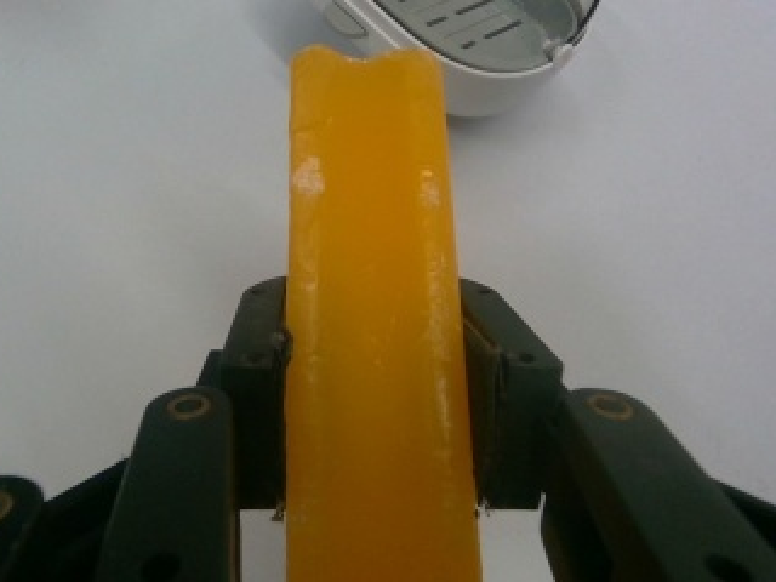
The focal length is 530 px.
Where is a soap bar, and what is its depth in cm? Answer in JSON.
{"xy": [381, 491], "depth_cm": 7.6}
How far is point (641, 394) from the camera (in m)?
0.198
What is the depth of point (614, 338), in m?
0.205
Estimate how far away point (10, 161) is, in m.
0.241
